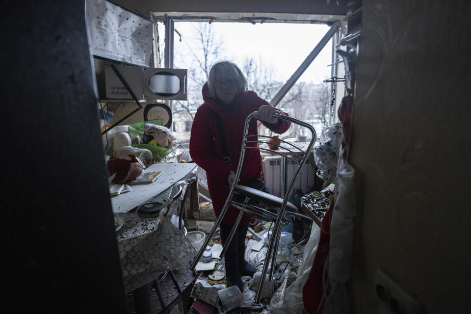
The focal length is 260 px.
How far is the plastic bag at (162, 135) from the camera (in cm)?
222.9
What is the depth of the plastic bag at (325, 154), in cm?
106.2
